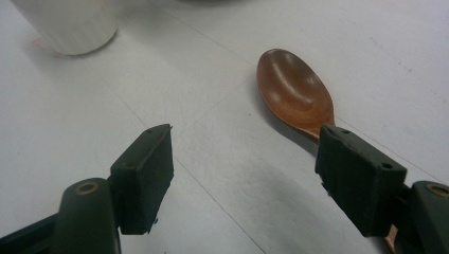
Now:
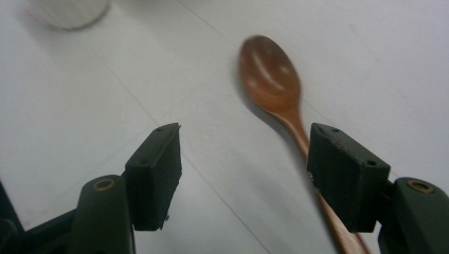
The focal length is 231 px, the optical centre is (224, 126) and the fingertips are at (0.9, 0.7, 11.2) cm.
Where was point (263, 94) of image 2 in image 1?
[288, 109]
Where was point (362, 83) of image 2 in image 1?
[398, 94]
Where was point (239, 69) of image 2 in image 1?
[258, 85]
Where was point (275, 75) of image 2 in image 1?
[301, 89]
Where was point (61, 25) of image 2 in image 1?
[68, 53]
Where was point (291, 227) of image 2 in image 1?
out of view
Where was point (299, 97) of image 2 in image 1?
[330, 111]
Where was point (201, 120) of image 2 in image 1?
[218, 141]
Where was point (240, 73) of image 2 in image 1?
[260, 89]
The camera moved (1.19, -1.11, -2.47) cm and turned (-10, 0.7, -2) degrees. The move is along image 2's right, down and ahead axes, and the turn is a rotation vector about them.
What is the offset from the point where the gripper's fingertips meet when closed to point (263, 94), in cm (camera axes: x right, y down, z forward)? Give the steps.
Match in image 1: (288, 109)
Lens distortion: small
Corrected for the turn = (288, 109) rotated by (10, -0.7, 2) degrees = (288, 70)
Disparity in x = 288 - 263 = 25 px
Pixels from centre = 288 - 224 = 64 px
Depth = (focal length × move right - pixels from centre × move ahead) / disparity = (231 × 1.19 - 64 × (-2.47)) / 25 = (274.89 - (-158.08)) / 25 = 432.97 / 25 = 17.3 cm
Right of the camera = (x - centre x) × depth / focal length = (263 - 224) × 17.3 / 231 = 2.9 cm
Down from the camera = (y - centre y) × depth / focal length = (94 - 126) × 17.3 / 231 = -2.4 cm
Offset = (right, down, depth) - fingertips = (2.9, -2.4, 17.3) - (0.9, 0.7, 11.2) = (2.0, -3.1, 6.1) cm
Is that point where the fingertips would close? no
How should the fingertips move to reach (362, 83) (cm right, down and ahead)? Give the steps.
Match in image 1: (398, 94)
Lens distortion: small
Corrected for the turn = (398, 94) rotated by (10, -0.7, 2) degrees = (402, 58)
Disparity in x = 402 - 362 = 40 px
Pixels from centre = 402 - 224 = 178 px
Depth = (focal length × move right - pixels from centre × move ahead) / disparity = (231 × 1.19 - 178 × (-2.47)) / 40 = (274.89 - (-439.66)) / 40 = 714.55 / 40 = 17.9 cm
Right of the camera = (x - centre x) × depth / focal length = (362 - 224) × 17.9 / 231 = 10.7 cm
Down from the camera = (y - centre y) × depth / focal length = (83 - 126) × 17.9 / 231 = -3.3 cm
Offset = (right, down, depth) - fingertips = (10.7, -3.3, 17.9) - (0.9, 0.7, 11.2) = (9.8, -4.0, 6.7) cm
Is that point where the fingertips would close? no
